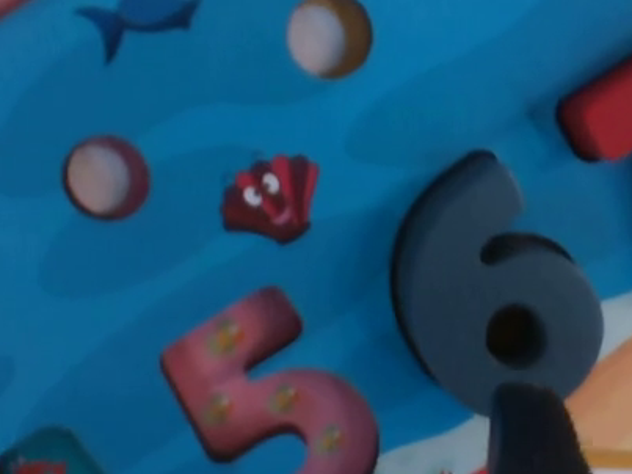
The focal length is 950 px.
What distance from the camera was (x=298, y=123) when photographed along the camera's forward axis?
146 millimetres

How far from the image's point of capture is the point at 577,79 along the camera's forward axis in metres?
0.15

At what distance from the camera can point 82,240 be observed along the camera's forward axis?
0.483 ft

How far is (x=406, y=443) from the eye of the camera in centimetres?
16.0

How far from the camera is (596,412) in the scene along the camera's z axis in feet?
0.53

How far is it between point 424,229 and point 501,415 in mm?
45

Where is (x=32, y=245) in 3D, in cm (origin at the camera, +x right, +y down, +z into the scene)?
(-4.3, 0.1, 14.7)

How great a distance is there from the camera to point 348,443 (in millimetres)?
159

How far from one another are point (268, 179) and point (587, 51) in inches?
2.09

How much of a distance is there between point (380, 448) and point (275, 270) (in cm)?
3.6

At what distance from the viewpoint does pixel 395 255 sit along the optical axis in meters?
0.15

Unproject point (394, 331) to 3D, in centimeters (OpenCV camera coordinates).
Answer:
(1.3, 1.6, 15.5)

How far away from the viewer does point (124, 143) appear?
0.14 metres

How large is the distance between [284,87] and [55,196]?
3.8 cm

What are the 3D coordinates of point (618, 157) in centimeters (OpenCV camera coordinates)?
(4.6, -1.2, 14.4)

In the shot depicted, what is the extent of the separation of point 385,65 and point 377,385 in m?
0.05

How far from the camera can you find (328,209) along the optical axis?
0.489ft
